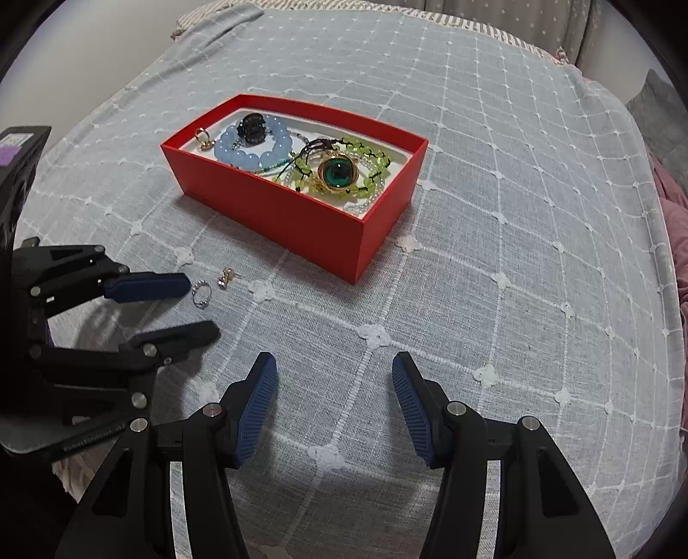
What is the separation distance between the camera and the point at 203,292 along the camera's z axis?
15.4 cm

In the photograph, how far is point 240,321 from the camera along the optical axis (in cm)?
14.6

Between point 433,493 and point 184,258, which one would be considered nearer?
point 433,493

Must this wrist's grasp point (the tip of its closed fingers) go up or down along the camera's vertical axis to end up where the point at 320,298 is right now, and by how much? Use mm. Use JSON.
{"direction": "up", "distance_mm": 32}

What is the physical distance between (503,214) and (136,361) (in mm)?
280

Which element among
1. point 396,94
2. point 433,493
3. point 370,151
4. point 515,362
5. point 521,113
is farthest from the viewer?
point 521,113

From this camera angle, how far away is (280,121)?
0.575 ft

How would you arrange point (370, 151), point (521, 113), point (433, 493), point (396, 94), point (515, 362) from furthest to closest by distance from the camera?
point (521, 113) > point (396, 94) > point (370, 151) > point (515, 362) > point (433, 493)

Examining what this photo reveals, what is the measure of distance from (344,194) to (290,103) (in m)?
0.108

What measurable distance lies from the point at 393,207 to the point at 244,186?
0.287 feet

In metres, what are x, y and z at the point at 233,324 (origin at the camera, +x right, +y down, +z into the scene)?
(-0.060, 0.020, 0.145)

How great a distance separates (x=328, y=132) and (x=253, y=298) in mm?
130

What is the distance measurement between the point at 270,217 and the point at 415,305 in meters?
0.100

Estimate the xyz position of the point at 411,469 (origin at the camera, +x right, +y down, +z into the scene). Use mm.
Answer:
(38, 90, 107)

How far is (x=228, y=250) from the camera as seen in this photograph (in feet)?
0.554

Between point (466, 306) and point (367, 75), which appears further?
point (367, 75)

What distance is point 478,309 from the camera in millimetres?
149

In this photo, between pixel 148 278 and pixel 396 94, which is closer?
pixel 148 278

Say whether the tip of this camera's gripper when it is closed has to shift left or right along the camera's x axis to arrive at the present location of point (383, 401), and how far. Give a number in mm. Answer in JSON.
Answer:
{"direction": "right", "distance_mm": 23}

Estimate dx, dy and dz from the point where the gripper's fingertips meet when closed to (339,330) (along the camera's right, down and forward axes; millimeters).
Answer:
(1, -15, 15)

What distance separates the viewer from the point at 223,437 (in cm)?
6.6

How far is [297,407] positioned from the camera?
12.3cm

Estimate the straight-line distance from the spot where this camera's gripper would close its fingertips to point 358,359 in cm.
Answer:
1.3

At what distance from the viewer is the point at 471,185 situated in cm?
20.8

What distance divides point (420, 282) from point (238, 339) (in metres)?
0.114

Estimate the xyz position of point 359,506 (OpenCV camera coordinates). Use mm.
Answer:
(12, 107, 98)

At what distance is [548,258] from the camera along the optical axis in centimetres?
17.0
